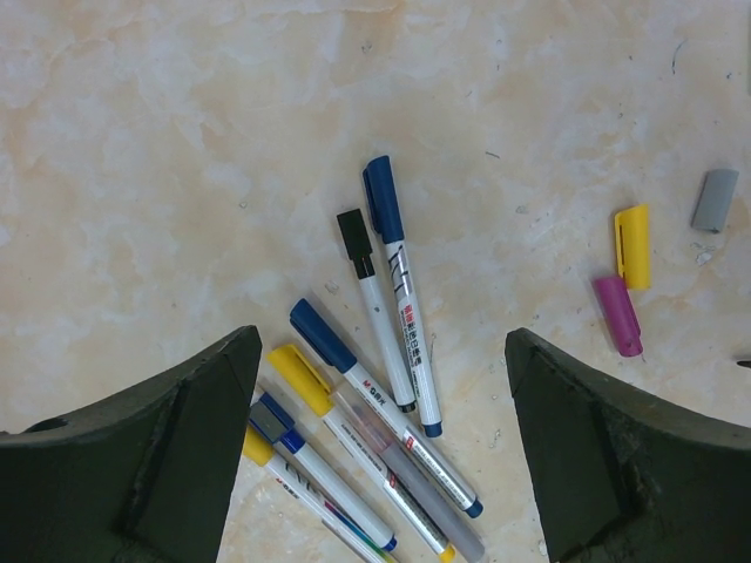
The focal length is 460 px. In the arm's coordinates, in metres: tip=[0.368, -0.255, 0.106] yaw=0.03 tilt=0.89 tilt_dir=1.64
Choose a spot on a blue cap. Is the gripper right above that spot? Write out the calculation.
Blue cap: pixel (377, 175)
Where the gripper would land: (394, 322)
Gap right in the picture: about -0.008 m
Gap up in the picture: about 0.072 m
Picture right, in the arm's axes = (cos(yaw), sin(yaw)) = (cos(0.03), sin(0.03)) = (1.000, 0.030)
Picture up, in the arm's axes = (-sin(yaw), cos(yaw)) = (-0.030, 1.000)
Move = gap right * picture right + gap up * picture up = -0.008 * (1.000, 0.030) + 0.072 * (-0.030, 1.000) = (-0.010, 0.072) m
Goal = tip + move = (0.368, -0.255) + (-0.010, 0.072) = (0.358, -0.183) m
Length of the move = sqrt((-0.010)^2 + 0.072^2) = 0.073 m
Lined up (within 0.02 m)? 0.073 >= 0.02, so no
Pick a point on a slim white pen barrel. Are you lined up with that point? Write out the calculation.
Slim white pen barrel: pixel (390, 346)
Where the gripper would land: (394, 322)
Gap right in the picture: about -0.002 m
Gap up in the picture: about -0.011 m
Picture right, in the arm's axes = (cos(yaw), sin(yaw)) = (cos(0.03), sin(0.03)) = (1.000, 0.030)
Picture up, in the arm's axes = (-sin(yaw), cos(yaw)) = (-0.030, 1.000)
Move = gap right * picture right + gap up * picture up = -0.002 * (1.000, 0.030) + (-0.011) * (-0.030, 1.000) = (-0.002, -0.011) m
Goal = tip + move = (0.368, -0.255) + (-0.002, -0.011) = (0.366, -0.266) m
Length of the move = sqrt((-0.002)^2 + (-0.011)^2) = 0.011 m
Lined up (within 0.02 m)? 0.011 < 0.02, so yes
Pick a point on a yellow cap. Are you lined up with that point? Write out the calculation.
Yellow cap: pixel (285, 358)
Where the gripper would land: (394, 322)
Gap right in the picture: about -0.054 m
Gap up in the picture: about -0.017 m
Picture right, in the arm's axes = (cos(yaw), sin(yaw)) = (cos(0.03), sin(0.03)) = (1.000, 0.030)
Picture up, in the arm's axes = (-sin(yaw), cos(yaw)) = (-0.030, 1.000)
Move = gap right * picture right + gap up * picture up = -0.054 * (1.000, 0.030) + (-0.017) * (-0.030, 1.000) = (-0.053, -0.019) m
Goal = tip + move = (0.368, -0.255) + (-0.053, -0.019) = (0.315, -0.274) m
Length of the move = sqrt((-0.053)^2 + (-0.019)^2) = 0.056 m
Lined up (within 0.02 m)? 0.056 >= 0.02, so no
